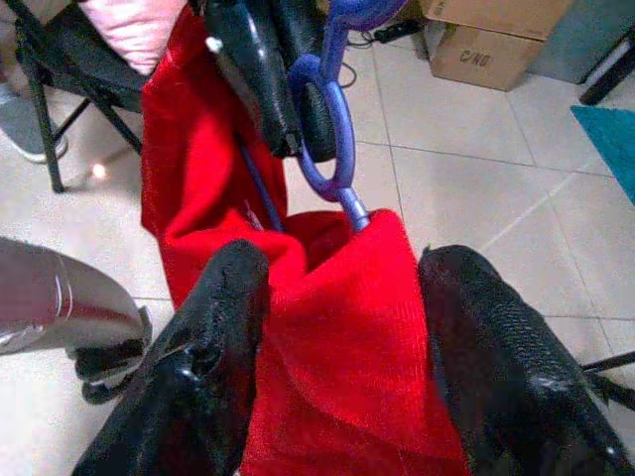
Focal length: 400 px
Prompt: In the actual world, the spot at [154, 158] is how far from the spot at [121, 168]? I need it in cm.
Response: 93.6

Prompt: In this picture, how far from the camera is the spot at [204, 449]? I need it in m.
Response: 0.061

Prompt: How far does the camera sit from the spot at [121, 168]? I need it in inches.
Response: 39.6

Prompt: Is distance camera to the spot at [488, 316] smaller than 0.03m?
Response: No.

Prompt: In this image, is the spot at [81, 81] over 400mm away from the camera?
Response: Yes.

